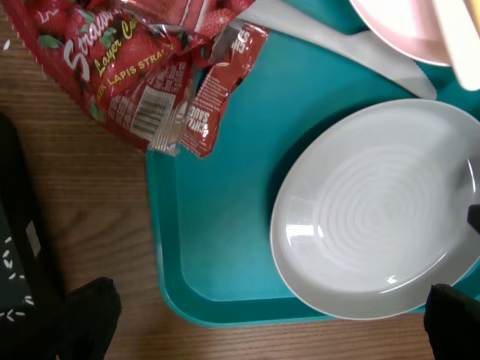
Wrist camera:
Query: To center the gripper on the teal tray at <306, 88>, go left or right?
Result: Right, that's it.
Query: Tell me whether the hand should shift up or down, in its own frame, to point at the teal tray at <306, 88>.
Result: Move the gripper up.
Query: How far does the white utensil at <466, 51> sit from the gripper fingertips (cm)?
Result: About 19.0 centimetres from the white utensil at <466, 51>.
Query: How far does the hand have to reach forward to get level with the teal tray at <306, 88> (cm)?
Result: Still 15.4 centimetres.
